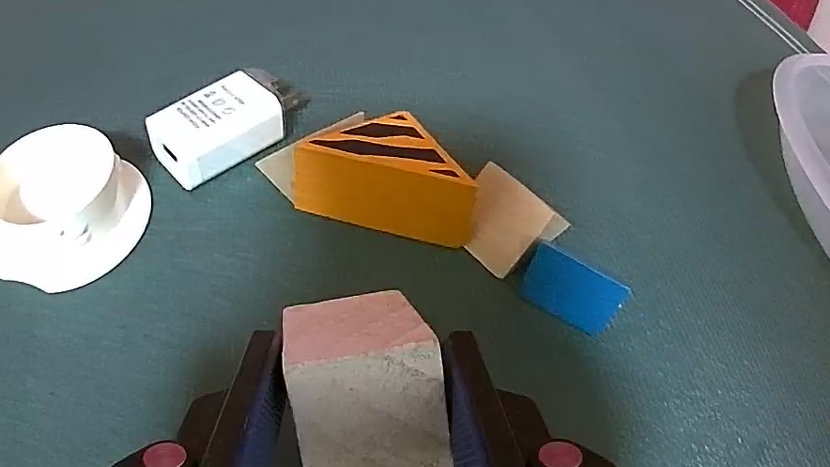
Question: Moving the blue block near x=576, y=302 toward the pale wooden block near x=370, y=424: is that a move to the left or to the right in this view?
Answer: Left.

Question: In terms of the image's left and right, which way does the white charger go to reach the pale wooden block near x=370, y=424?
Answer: Right.

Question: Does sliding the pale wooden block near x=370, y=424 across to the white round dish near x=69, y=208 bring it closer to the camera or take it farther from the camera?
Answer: Farther.

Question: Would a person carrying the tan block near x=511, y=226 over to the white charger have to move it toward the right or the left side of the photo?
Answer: Left.

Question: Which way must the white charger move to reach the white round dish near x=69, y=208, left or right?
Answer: Left.

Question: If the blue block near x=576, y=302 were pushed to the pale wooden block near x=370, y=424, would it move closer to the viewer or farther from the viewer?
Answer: Closer.

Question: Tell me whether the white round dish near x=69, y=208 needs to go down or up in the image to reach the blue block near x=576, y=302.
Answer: Down.

